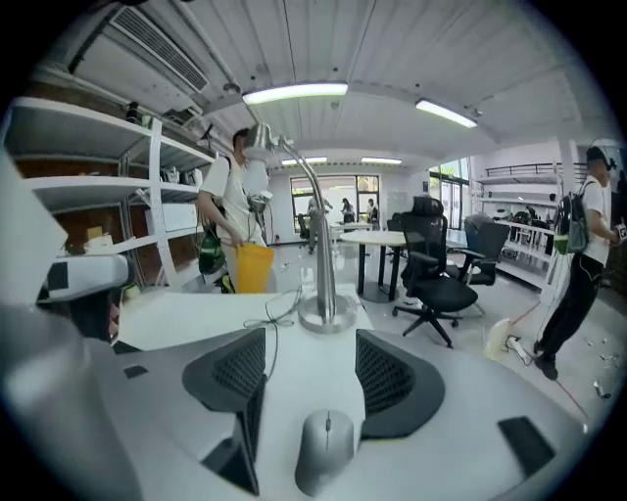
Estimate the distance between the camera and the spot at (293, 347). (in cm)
28 centimetres
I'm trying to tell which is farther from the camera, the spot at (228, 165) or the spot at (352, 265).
the spot at (352, 265)
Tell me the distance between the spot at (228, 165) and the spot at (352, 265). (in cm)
275 centimetres
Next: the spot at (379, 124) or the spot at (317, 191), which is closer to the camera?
the spot at (317, 191)
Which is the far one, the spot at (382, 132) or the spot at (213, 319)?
the spot at (382, 132)
